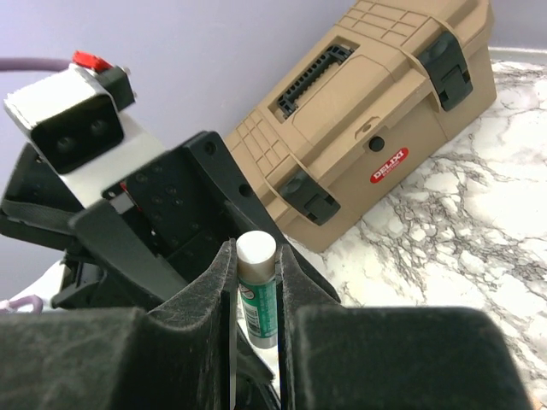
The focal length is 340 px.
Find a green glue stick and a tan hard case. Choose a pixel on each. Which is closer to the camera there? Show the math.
Green glue stick: pixel (255, 245), depth ≈ 13.8 cm
Tan hard case: pixel (385, 90), depth ≈ 46.6 cm
Comparison: 13.8 < 46.6
Answer: green glue stick
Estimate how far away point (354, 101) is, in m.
0.469
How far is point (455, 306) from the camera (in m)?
0.458
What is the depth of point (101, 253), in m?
0.162
